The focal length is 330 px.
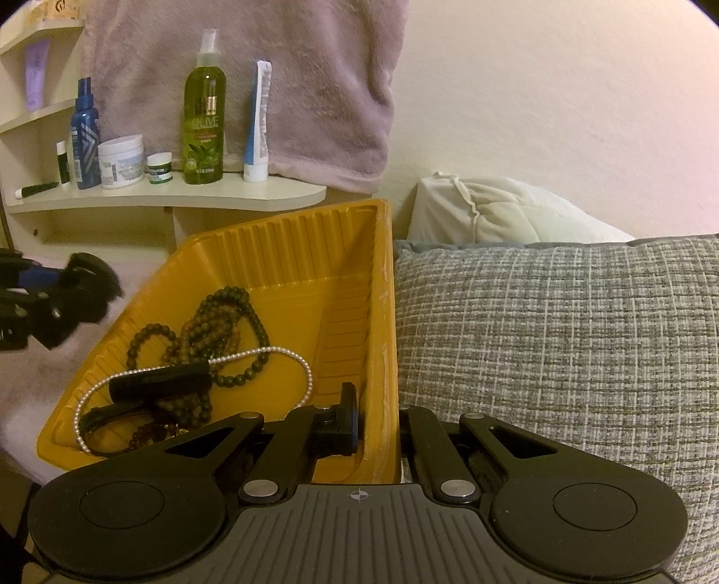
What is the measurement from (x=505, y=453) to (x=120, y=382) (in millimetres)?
197

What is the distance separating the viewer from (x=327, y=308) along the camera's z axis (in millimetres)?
265

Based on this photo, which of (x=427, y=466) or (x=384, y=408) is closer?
(x=427, y=466)

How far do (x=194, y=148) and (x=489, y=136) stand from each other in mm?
352

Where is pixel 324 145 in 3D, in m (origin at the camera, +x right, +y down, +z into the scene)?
(-0.041, -0.184, 0.340)

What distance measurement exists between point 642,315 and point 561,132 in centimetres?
32.8

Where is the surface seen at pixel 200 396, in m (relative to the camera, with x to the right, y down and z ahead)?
(-0.100, 0.052, 0.188)

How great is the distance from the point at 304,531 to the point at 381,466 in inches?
1.86

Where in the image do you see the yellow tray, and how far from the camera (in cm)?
(381, 315), 14.5 cm

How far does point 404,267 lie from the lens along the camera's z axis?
319mm

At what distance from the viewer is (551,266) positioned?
224mm

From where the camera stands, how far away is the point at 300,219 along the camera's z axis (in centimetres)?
27.5

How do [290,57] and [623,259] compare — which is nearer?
[623,259]

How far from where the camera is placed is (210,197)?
0.30 m

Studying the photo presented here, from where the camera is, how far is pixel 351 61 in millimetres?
279

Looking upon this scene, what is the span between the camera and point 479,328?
230 mm

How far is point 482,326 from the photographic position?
229 mm

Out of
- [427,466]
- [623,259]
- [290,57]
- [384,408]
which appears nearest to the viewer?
[427,466]
